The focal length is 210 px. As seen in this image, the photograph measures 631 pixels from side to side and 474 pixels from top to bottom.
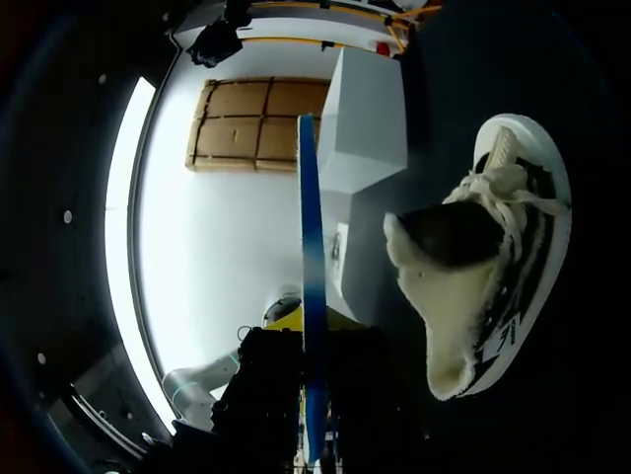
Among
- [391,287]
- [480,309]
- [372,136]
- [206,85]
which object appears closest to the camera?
[480,309]

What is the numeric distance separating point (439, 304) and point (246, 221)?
1.48 m

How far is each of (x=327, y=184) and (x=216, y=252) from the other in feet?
4.01

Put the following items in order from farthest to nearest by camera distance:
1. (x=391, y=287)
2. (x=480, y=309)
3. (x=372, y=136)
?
1. (x=391, y=287)
2. (x=372, y=136)
3. (x=480, y=309)

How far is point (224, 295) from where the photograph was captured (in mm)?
1508

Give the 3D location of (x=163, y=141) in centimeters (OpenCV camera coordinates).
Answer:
(-135.5, -81.7, 133.6)

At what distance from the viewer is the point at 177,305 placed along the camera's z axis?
4.808 feet

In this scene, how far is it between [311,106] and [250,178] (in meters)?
0.70

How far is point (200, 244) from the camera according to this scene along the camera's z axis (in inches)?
57.29

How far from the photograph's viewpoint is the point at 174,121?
52.26 inches

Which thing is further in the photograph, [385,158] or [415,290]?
[385,158]

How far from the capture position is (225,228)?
146.6cm

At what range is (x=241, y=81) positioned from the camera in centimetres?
126.8

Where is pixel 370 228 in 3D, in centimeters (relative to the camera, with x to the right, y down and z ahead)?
(13.7, -1.5, 52.5)

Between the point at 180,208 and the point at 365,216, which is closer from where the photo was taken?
the point at 365,216

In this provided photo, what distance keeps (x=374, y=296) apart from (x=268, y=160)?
121.3 cm

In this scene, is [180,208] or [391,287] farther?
[180,208]

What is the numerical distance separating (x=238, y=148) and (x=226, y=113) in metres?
0.34

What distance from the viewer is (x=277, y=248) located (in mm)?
1519

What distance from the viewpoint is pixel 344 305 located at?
5.376ft

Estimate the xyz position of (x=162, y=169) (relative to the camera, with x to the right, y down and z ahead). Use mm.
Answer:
(-1321, -555, 1361)

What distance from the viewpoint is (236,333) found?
1.54 m

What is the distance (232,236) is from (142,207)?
962 millimetres
